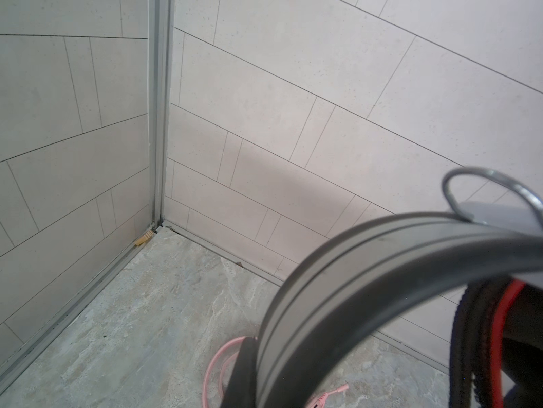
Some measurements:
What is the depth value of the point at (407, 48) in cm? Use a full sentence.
From the viewpoint of this photo, the point at (407, 48) is 37.2 centimetres away.

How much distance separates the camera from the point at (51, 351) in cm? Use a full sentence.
From the viewpoint of this photo, the point at (51, 351) is 37.5 centimetres away.

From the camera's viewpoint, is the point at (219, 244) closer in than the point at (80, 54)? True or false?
False

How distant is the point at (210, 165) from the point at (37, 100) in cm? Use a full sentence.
The distance separating the point at (37, 100) and the point at (210, 165) is roughly 32.0 centimetres.

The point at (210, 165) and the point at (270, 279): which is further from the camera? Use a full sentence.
Of the point at (210, 165) and the point at (270, 279), the more distant from the viewpoint is the point at (270, 279).

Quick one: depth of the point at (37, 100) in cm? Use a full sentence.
In this image, the depth of the point at (37, 100) is roughly 29.6 centimetres.

